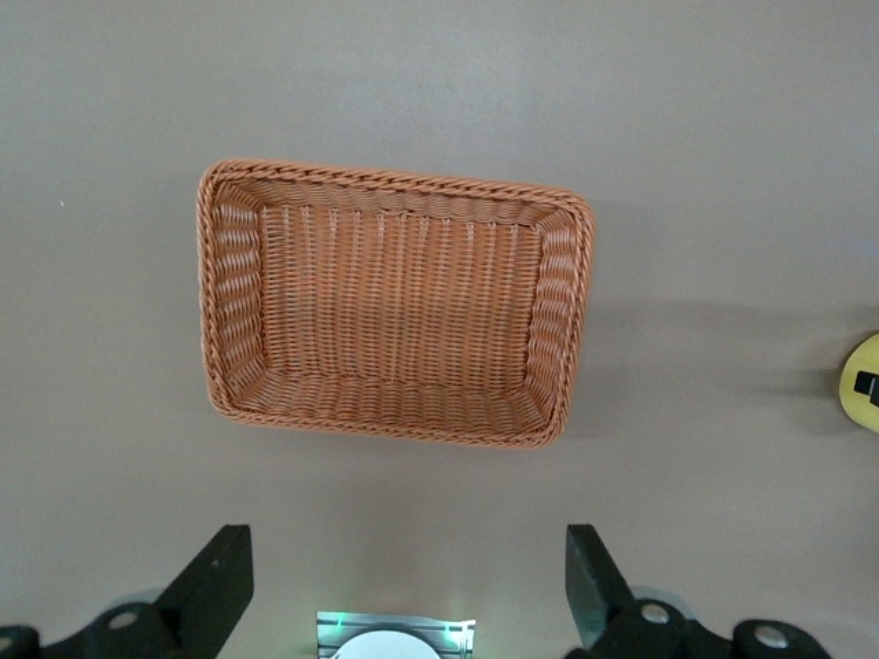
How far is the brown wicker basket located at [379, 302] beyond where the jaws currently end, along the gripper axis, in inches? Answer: 15.1 inches
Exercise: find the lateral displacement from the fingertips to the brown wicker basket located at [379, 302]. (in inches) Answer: 2.2 inches to the left
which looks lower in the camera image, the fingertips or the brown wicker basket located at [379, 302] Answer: the fingertips
